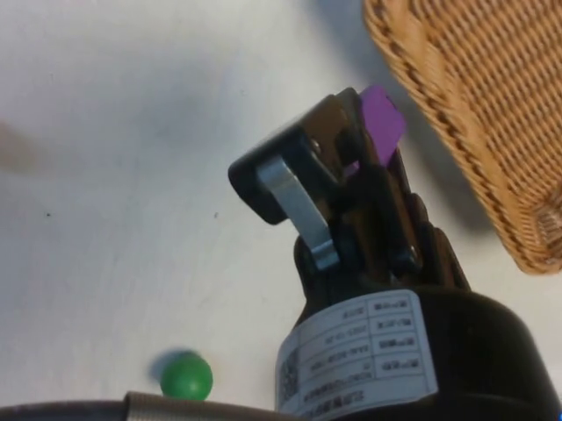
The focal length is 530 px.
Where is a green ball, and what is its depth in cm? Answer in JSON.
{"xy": [186, 379], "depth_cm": 44.3}
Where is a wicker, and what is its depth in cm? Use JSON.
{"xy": [477, 61], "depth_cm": 36.5}
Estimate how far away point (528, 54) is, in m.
0.372
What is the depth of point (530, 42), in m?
0.368
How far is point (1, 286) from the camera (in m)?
0.390
